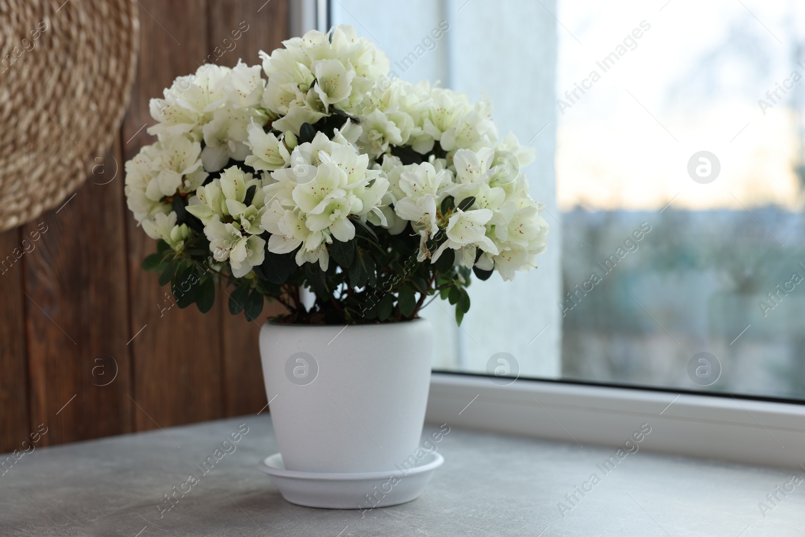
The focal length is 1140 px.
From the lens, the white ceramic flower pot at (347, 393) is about 86.3 cm away.
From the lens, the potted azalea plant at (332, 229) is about 80.5 cm away.
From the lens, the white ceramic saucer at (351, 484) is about 87.1 cm away.
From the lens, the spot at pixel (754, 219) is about 117.6 cm away.
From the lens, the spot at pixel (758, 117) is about 114.6 cm away.
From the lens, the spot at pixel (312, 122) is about 85.0 cm away.
